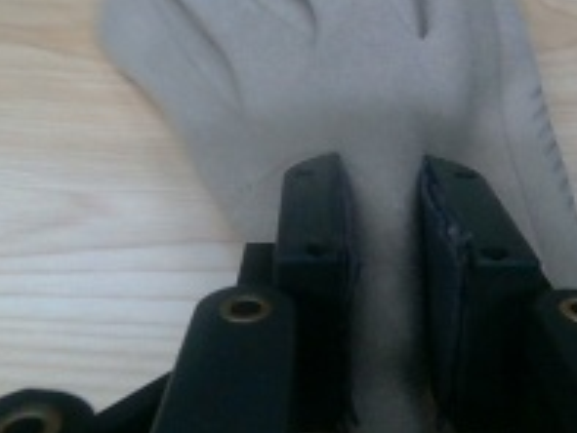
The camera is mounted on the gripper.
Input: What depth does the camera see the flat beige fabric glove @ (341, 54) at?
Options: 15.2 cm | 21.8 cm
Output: 15.2 cm
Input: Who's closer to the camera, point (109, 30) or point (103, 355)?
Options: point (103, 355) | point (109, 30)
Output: point (103, 355)
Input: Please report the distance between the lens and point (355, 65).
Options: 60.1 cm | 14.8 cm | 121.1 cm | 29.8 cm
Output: 14.8 cm
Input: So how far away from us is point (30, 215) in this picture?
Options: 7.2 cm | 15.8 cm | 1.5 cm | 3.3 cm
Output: 15.8 cm
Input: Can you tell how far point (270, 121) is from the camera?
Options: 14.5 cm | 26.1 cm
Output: 14.5 cm
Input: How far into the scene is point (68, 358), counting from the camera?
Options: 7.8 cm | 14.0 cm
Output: 14.0 cm
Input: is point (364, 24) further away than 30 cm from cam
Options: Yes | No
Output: No
